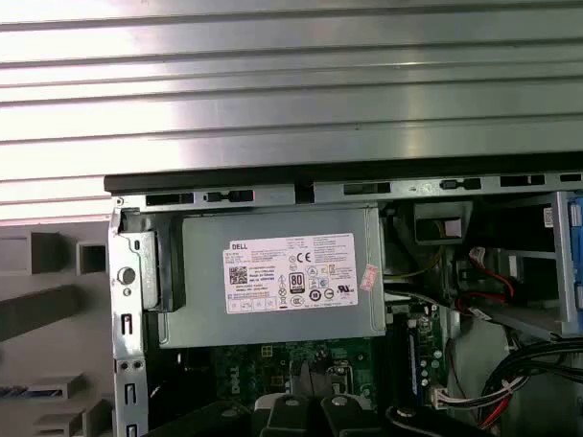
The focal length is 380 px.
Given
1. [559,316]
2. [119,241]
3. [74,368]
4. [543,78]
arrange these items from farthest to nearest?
[543,78]
[74,368]
[559,316]
[119,241]

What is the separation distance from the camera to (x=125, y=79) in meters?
0.384

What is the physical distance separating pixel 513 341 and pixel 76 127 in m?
0.460

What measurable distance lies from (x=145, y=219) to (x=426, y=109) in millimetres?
308

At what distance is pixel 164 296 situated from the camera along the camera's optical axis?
0.210 m

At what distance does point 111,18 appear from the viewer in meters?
0.387

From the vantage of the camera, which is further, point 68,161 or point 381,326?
point 68,161

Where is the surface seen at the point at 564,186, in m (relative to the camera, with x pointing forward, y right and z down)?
(0.222, 0.160, -0.019)

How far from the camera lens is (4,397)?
0.345 m

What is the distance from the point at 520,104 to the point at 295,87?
23.5cm

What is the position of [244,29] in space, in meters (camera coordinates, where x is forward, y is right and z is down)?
(0.391, -0.048, -0.194)

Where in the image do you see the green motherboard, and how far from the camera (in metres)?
(257,360), 0.355 metres

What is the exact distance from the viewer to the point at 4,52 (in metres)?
0.381

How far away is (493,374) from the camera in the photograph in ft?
1.056

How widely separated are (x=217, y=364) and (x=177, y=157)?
206 mm

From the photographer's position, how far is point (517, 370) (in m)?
0.312

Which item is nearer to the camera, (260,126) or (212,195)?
(212,195)

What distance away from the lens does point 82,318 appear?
363 millimetres
